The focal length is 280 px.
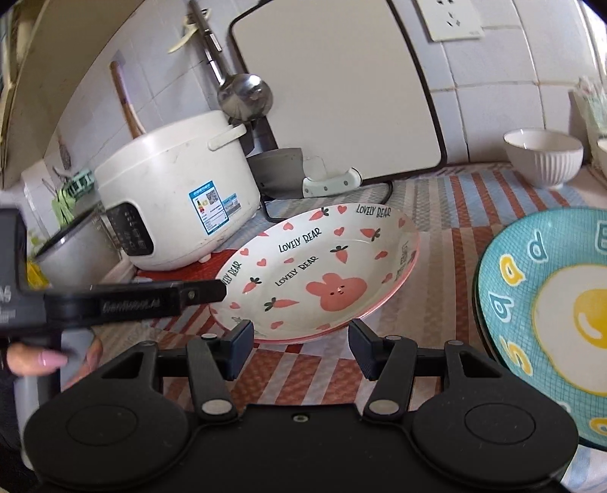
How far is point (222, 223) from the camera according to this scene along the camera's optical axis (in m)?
0.401

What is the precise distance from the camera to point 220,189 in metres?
0.397

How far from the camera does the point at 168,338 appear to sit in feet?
0.924

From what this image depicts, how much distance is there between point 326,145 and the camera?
43.0cm

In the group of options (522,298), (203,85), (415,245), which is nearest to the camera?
(522,298)

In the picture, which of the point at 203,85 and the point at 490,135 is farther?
the point at 203,85

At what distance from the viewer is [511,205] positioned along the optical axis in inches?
9.80

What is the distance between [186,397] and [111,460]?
19.2 cm

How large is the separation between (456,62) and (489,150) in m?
0.153

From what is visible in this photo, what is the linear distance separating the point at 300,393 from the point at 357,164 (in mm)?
361

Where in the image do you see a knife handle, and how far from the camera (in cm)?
(329, 182), 42.4 cm

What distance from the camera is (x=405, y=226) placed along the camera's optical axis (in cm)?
24.1

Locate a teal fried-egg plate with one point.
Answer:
(549, 303)

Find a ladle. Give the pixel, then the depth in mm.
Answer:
(244, 94), 392 mm

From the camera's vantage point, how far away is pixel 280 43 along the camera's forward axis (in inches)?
14.10

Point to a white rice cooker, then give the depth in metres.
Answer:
[170, 197], 0.341 metres

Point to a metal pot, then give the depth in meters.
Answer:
(76,250), 0.363 meters

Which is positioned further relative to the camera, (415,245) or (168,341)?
(168,341)

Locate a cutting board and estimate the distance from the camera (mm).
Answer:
[333, 87], 371 mm

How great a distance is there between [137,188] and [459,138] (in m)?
0.488

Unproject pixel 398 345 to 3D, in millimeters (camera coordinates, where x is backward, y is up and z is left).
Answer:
(-90, -28, -34)

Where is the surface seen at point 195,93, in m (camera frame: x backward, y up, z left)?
(-0.493, 0.357, 0.219)

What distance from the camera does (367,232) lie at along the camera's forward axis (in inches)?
11.45
